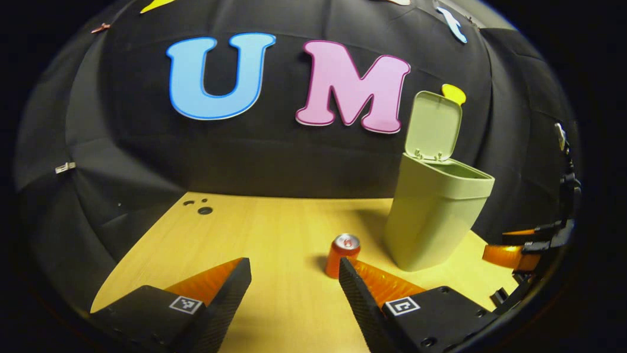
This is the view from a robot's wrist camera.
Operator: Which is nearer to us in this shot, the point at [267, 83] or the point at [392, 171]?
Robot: It's the point at [267, 83].
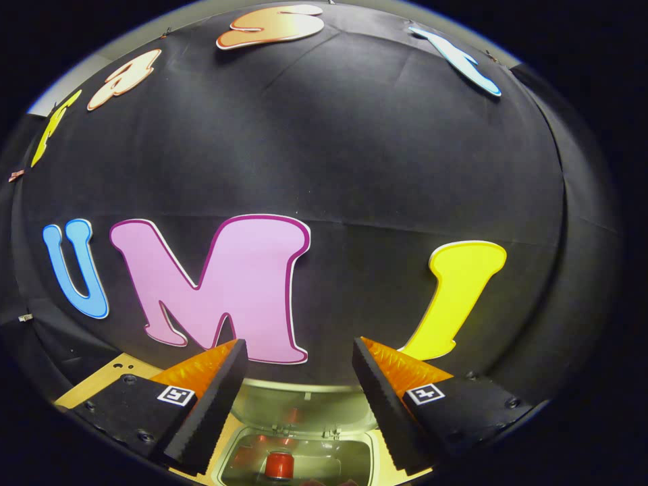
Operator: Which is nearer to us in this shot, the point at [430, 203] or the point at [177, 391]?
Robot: It's the point at [177, 391].
